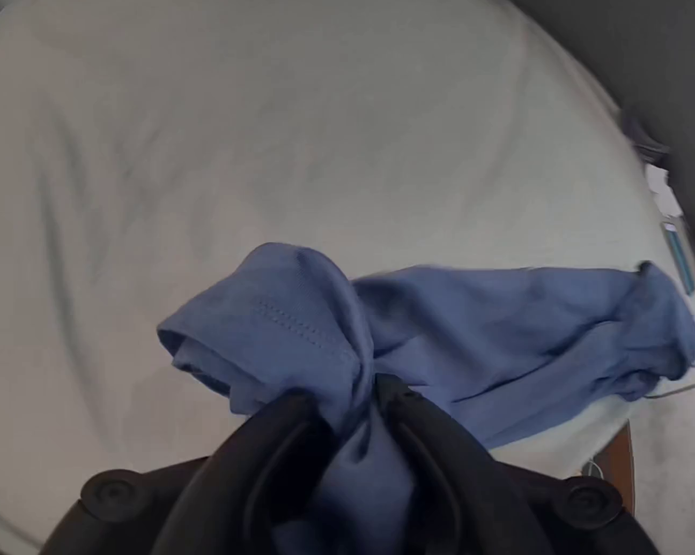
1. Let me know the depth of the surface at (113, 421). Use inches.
6.1
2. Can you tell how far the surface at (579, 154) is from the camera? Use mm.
377
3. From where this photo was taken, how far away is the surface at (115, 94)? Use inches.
9.5
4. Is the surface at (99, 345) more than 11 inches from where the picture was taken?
Nope
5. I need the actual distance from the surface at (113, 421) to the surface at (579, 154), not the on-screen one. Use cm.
65.7
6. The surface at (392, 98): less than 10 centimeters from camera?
Nope
